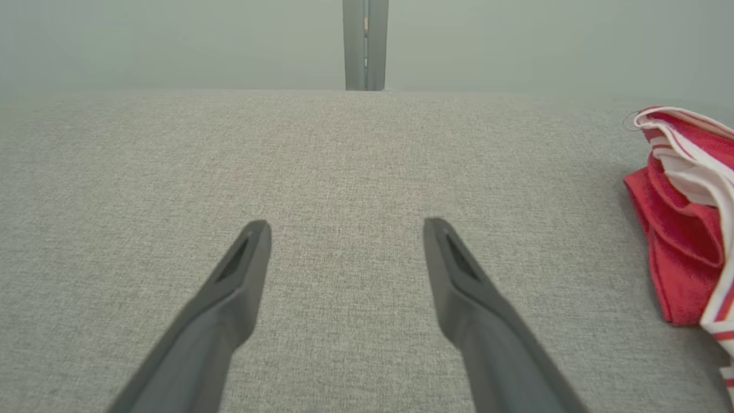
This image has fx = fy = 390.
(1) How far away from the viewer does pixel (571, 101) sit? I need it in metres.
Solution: approx. 0.402 meters
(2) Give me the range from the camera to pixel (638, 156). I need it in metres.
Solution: approx. 0.311 meters
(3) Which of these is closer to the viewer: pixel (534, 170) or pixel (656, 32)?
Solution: pixel (534, 170)
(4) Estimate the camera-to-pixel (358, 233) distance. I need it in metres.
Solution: approx. 0.234 meters
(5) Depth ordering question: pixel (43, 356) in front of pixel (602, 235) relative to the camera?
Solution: yes
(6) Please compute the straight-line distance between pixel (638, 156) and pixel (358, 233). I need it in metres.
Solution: approx. 0.235 meters
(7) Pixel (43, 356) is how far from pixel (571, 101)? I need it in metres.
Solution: approx. 0.466 meters
